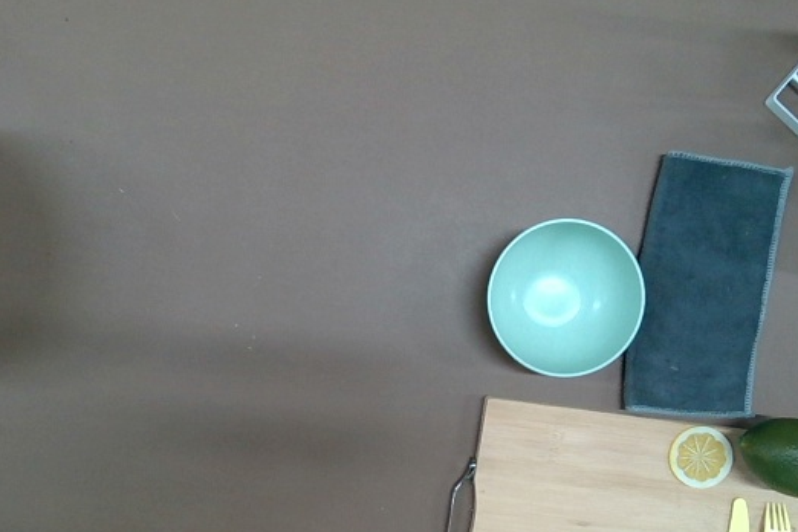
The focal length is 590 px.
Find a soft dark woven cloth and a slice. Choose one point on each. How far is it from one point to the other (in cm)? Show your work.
Soft dark woven cloth: at (716, 210), depth ≈ 53.7 cm
Slice: at (699, 456), depth ≈ 54.6 cm
Offset in the image plane ≈ 22.7 cm
Depth offset = 54.6 - 53.7 = 0.9 cm
Straight-line distance = √(offset in the image plane² + depth offset²) = √(22.7² + 0.9²) = 22.7 cm
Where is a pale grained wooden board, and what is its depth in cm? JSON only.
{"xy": [583, 477], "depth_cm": 54.9}
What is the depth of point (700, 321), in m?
0.545
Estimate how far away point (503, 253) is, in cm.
49.4
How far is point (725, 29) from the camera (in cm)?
53.0
